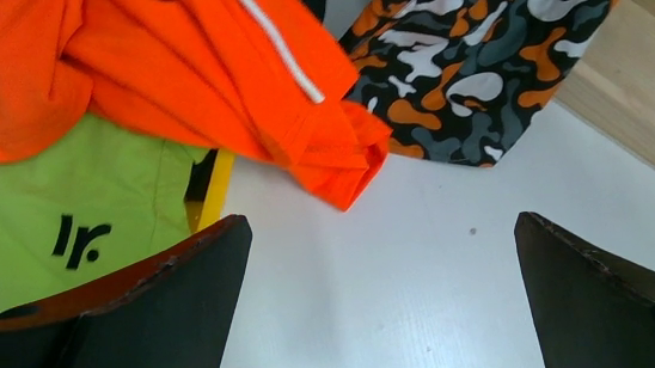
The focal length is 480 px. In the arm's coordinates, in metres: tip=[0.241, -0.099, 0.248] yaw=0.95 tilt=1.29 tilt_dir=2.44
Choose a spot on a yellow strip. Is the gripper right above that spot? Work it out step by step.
Yellow strip: at (215, 195)
Going straight down, the gripper lands at: (285, 308)
Offset right in the picture ~ -0.059 m
Offset up in the picture ~ 0.072 m
Picture right, in the arm's axes = (cos(yaw), sin(yaw)) = (cos(0.95), sin(0.95)) = (0.582, 0.813)
Picture up, in the arm's axes = (-sin(yaw), cos(yaw)) = (-0.813, 0.582)
Move = offset right * picture right + offset up * picture up = -0.059 * (0.582, 0.813) + 0.072 * (-0.813, 0.582) = (-0.093, -0.006) m
Target = tip + move = (0.241, -0.099) + (-0.093, -0.006) = (0.148, -0.105) m
Distance to move = sqrt((-0.093)**2 + (-0.006)**2) = 0.093 m
Lined up (within 0.02 m)? 0.093 >= 0.02, so no
